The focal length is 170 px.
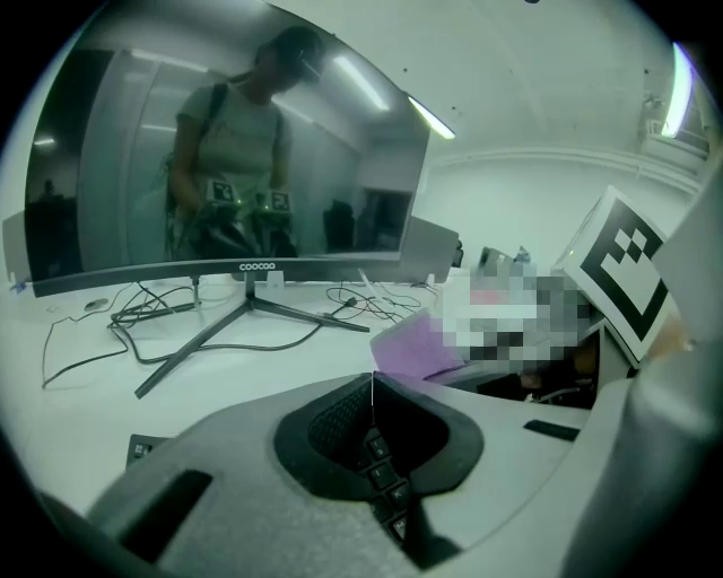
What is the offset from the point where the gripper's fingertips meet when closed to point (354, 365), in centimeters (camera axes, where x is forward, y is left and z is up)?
(10.6, 2.5, -4.9)

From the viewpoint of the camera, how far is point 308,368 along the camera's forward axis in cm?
19.3

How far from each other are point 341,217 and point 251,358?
0.237 meters

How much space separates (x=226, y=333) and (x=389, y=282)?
49.3 cm

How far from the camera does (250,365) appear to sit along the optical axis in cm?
17.2

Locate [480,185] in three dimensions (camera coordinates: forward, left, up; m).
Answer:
(2.547, -2.101, 1.910)

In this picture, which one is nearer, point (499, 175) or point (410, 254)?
point (410, 254)

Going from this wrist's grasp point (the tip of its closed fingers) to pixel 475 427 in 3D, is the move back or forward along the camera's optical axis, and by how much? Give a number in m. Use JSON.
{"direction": "back", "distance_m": 0.067}

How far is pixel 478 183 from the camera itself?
2575mm

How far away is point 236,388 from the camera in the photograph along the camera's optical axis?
0.138 metres

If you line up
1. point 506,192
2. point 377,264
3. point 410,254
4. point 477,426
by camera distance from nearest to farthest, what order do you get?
point 477,426 < point 377,264 < point 410,254 < point 506,192

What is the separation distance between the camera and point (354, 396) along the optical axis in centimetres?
8.2

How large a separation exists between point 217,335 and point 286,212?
19.8 cm

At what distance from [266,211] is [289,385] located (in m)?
0.202

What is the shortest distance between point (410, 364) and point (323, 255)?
19.7 centimetres

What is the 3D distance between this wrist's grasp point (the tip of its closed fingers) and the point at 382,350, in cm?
3.4

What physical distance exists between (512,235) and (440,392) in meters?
3.309

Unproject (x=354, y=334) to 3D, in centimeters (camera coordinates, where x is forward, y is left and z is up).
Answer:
(28.3, 2.2, -7.9)

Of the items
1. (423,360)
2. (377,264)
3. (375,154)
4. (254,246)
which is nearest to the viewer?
(423,360)

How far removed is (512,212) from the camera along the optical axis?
85.79 inches

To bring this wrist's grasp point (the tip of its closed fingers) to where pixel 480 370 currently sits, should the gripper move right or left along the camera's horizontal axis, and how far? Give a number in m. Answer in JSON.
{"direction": "right", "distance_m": 0.063}

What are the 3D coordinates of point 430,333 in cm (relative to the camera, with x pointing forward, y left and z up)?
(13.0, -5.1, -3.6)

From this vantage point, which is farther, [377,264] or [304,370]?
[377,264]

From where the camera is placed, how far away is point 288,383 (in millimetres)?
166

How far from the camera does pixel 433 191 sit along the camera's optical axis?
3.394 m

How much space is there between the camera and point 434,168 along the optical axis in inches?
129.32

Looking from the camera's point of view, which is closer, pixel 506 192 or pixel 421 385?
pixel 421 385
